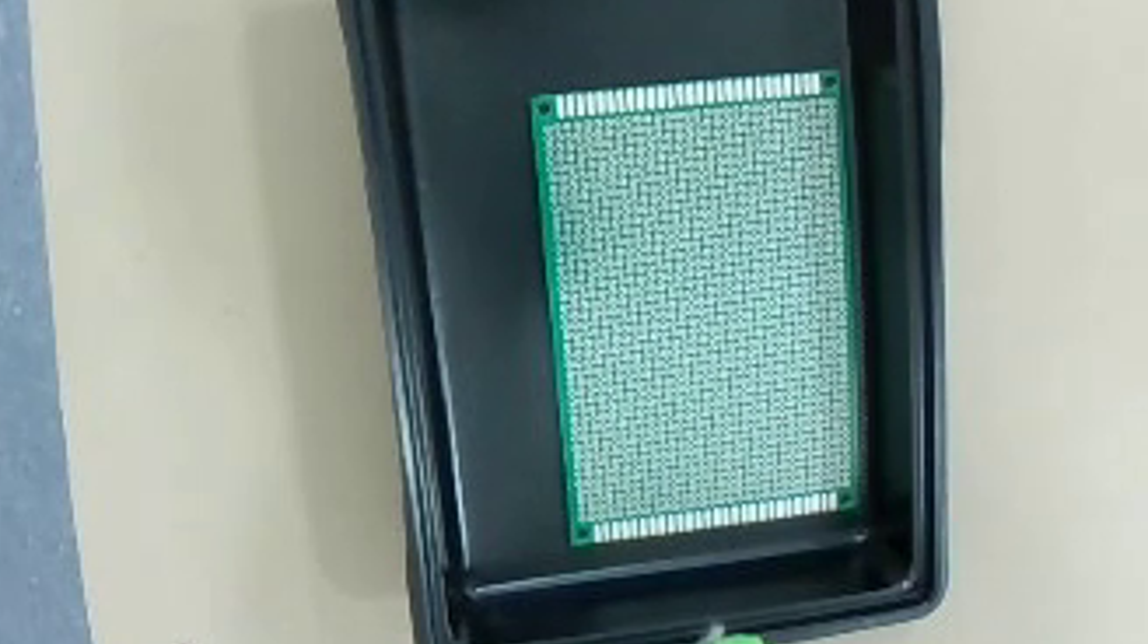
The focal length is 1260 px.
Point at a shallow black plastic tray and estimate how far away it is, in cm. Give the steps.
Location: (484, 1)
Opposite edges: (383, 301), (935, 232)
Apparent size = √((935 − 383)² + (301 − 232)²) = 556 px
True size ≈ 13.3 cm
Depth = focal length × true size / apparent size = 1260 × 13.3 / 556 = 30.1 cm
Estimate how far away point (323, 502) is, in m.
0.332
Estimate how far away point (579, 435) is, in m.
0.326
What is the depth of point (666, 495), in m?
0.332
